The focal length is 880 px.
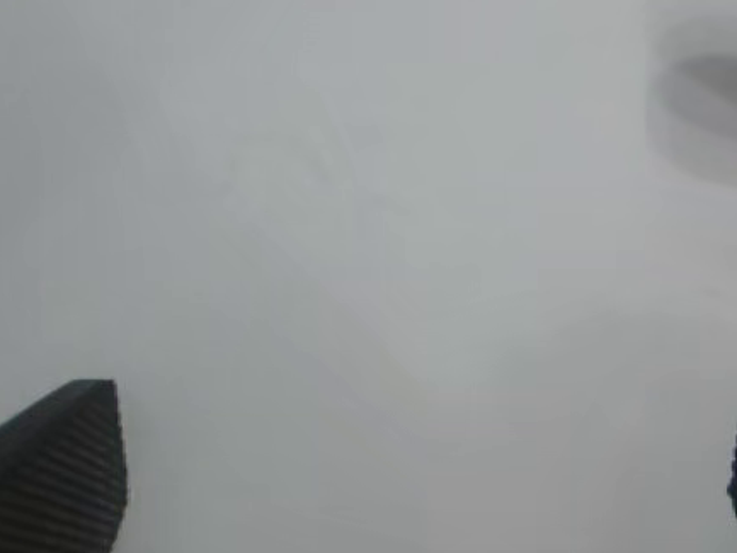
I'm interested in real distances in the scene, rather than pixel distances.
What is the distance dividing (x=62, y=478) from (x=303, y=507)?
275 mm

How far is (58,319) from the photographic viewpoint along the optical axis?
0.433 m

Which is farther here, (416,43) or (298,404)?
(416,43)

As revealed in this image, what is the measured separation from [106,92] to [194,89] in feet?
0.164

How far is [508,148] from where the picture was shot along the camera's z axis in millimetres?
466

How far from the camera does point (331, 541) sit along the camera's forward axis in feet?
1.199

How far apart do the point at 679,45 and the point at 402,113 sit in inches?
6.67

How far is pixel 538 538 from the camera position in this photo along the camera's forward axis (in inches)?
14.07

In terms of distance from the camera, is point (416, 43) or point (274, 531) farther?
point (416, 43)

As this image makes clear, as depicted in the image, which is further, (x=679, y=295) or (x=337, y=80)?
(x=337, y=80)

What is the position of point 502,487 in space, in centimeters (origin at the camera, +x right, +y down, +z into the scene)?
(5.6, 8.8, 37.0)

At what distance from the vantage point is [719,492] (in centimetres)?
36.0

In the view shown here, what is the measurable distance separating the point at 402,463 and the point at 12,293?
0.686 ft

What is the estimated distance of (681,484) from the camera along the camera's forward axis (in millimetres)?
363

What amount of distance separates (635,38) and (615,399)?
0.233 m

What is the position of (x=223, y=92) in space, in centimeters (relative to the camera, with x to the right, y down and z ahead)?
(-8.2, -10.5, 50.3)

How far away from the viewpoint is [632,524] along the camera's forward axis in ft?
1.169

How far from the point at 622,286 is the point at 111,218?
0.259m

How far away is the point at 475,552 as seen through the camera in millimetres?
357

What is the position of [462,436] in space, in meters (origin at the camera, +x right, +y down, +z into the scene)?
(0.041, 0.069, 0.383)

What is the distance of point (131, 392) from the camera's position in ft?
1.343
